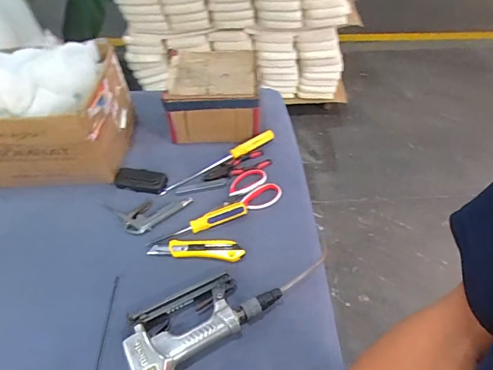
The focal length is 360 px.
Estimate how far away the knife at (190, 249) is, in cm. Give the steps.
Edge pixels: (151, 246), (245, 253)
Physical size across the view ≈ 17.4 cm
Size in the image = √((245 - 151)² + (253 - 246)²) = 94 px
Distance = focal length × physical size / size in the image = 360 × 17.4 / 94 = 66.6 cm
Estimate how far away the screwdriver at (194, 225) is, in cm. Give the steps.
Edge pixels: (147, 244), (247, 208)
Physical size across the view ≈ 20.6 cm
Size in the image = √((247 - 147)² + (244 - 208)²) = 106 px
Distance = focal length × physical size / size in the image = 360 × 20.6 / 106 = 70.0 cm
